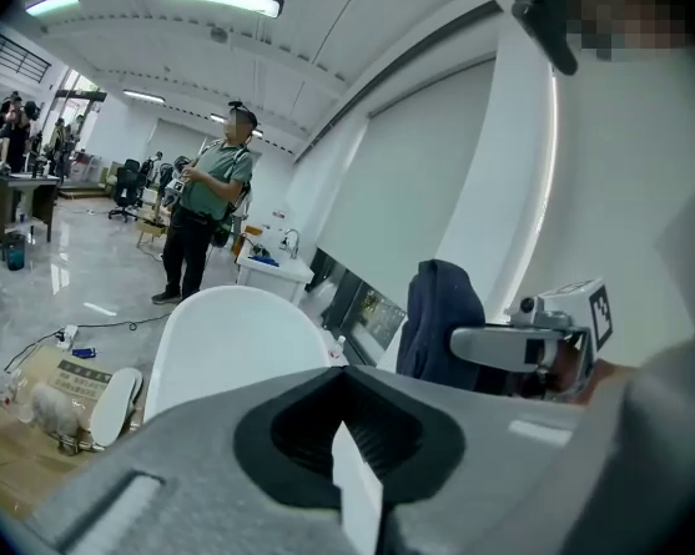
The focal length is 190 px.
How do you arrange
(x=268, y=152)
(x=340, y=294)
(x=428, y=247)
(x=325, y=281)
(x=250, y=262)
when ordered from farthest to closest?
(x=268, y=152) > (x=325, y=281) > (x=340, y=294) > (x=250, y=262) > (x=428, y=247)

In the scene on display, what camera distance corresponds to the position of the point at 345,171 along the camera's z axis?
1.808m

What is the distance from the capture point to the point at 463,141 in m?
0.716

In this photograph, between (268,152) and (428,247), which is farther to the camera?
(268,152)

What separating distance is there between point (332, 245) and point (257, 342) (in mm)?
963

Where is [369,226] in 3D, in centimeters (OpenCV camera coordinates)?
(14.5, -33.0, 118.4)

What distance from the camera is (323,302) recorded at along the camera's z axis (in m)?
1.596

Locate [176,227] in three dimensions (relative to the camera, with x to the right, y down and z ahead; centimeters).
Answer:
(-127.3, -37.7, 109.3)

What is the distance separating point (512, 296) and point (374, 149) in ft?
5.056

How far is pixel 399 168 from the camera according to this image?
42.64 inches

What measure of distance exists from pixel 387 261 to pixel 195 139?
6.000 metres

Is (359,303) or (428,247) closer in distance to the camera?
(428,247)

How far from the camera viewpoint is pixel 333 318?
4.673 feet

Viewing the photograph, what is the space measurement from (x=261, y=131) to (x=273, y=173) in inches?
51.23

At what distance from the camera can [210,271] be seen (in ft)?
7.455

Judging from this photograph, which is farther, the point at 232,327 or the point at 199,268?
the point at 199,268

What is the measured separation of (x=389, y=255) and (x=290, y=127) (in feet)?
11.621

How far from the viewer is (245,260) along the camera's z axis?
3.474ft

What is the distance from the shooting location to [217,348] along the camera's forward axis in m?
0.788

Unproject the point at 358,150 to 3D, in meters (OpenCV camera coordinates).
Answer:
(0.118, -1.302, 1.715)

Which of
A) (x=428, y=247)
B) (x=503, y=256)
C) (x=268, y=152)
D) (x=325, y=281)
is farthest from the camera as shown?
(x=268, y=152)

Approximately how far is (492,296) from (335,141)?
2296 mm

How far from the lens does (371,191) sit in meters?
1.300
